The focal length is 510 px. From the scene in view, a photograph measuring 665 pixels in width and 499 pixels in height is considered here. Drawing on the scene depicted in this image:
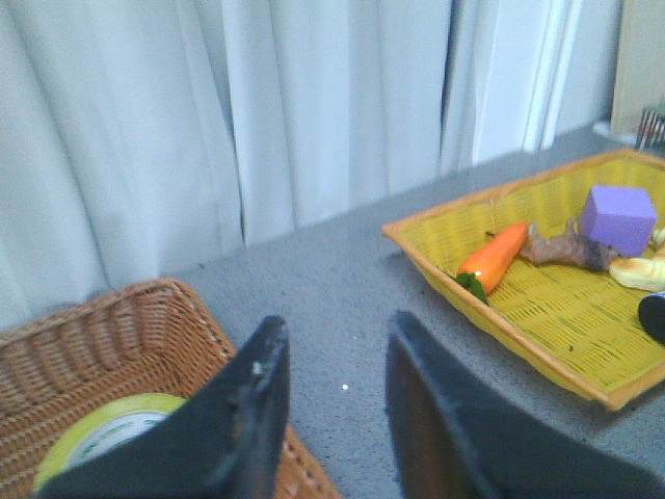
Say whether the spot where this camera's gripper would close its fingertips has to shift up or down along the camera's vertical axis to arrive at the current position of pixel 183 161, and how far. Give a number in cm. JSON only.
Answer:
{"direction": "up", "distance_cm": 10.4}

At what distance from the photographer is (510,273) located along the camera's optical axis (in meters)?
0.59

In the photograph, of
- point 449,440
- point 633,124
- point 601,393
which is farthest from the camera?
point 633,124

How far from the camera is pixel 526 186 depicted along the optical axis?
0.64 metres

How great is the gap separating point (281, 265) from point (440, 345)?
53.6cm

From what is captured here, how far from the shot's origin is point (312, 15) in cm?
58.7

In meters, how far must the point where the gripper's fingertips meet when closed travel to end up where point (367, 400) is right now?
0.35

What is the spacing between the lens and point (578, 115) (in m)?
0.96

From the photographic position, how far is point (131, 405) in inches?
14.28

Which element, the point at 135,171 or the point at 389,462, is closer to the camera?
the point at 389,462

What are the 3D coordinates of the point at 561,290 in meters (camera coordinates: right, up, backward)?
(0.248, -0.067, -0.559)

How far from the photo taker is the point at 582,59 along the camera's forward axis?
0.88 m

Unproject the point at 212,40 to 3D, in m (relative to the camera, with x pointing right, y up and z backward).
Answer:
(-0.122, 0.191, -0.522)

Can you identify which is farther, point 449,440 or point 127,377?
point 127,377

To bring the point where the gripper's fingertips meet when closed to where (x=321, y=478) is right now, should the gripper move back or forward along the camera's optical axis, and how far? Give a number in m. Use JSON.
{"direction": "forward", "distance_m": 0.195}

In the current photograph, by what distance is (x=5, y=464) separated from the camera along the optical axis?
382 mm

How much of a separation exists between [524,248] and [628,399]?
0.25 meters

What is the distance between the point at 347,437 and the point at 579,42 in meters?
0.75

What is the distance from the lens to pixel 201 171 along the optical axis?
1.848ft

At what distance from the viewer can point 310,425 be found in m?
0.43

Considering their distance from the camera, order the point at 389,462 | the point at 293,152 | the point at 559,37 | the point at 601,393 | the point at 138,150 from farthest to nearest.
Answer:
the point at 559,37 > the point at 293,152 > the point at 138,150 > the point at 389,462 > the point at 601,393

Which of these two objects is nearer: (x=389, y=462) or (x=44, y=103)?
(x=389, y=462)

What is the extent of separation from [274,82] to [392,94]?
0.626ft

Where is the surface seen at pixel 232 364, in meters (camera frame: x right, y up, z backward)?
(-0.017, -0.023, -0.087)

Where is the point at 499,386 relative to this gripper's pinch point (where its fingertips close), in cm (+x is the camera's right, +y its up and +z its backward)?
(14.6, -10.5, -33.5)

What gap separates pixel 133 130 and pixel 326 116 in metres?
0.24

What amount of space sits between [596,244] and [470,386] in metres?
0.57
